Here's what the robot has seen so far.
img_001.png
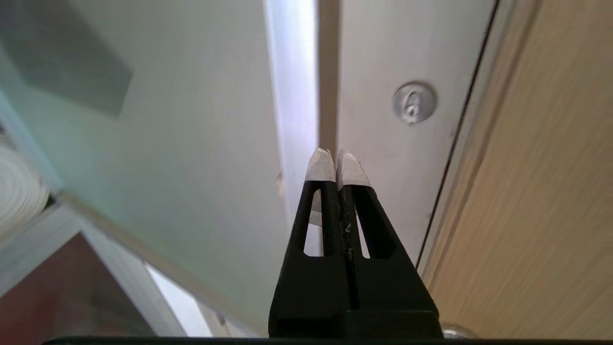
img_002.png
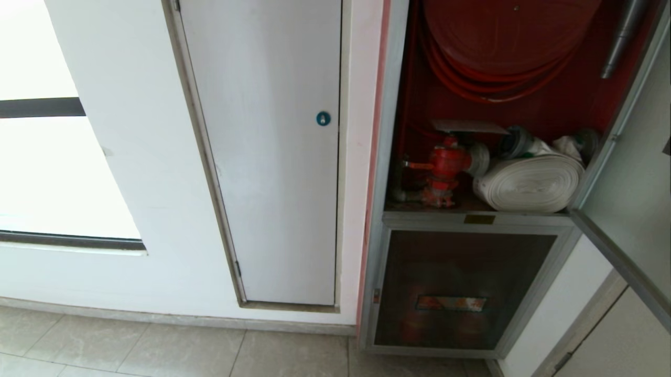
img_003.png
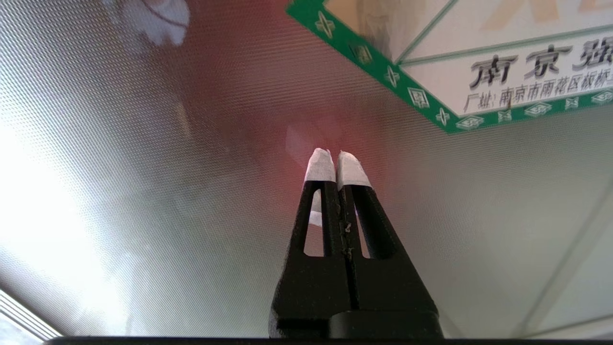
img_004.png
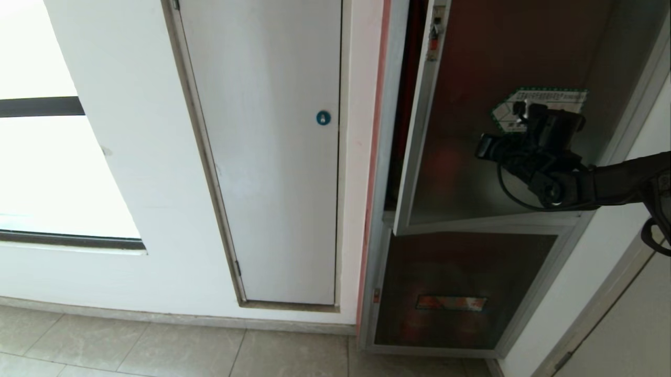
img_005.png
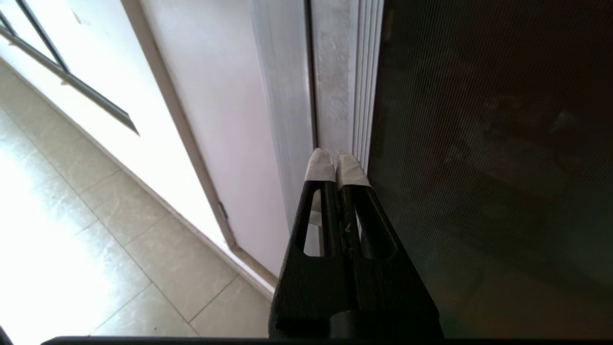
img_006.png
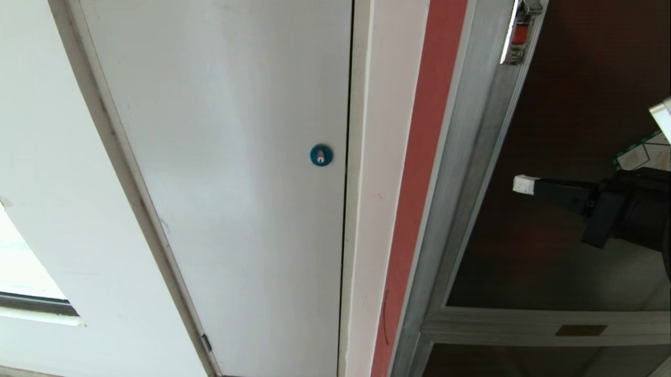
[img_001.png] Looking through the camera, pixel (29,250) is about 22 inches away.
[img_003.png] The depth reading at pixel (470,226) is 12 inches.
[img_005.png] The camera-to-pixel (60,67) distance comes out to 67 inches.
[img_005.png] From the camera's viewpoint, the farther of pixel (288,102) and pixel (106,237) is pixel (106,237).
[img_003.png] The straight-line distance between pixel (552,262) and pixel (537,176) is 5 inches.
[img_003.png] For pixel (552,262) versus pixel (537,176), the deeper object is pixel (552,262).
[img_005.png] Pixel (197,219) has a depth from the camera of 54 inches.
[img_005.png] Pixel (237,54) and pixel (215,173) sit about 20 inches from each other.
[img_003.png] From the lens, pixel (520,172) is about 11 inches away.
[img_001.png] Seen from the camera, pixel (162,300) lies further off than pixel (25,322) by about 12 inches.
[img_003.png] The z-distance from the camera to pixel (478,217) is 12 inches.
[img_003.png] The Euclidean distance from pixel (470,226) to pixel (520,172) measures 3 inches.
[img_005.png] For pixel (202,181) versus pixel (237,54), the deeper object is pixel (202,181).
